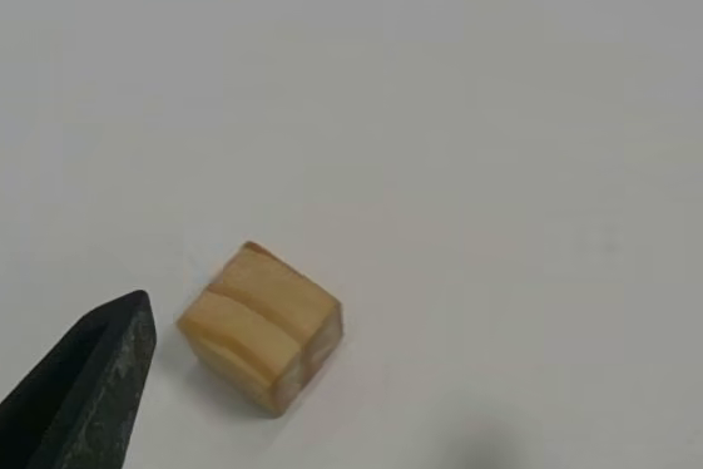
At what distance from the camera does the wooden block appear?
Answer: approximately 6.7 inches
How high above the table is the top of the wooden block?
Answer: approximately 1.0 inches
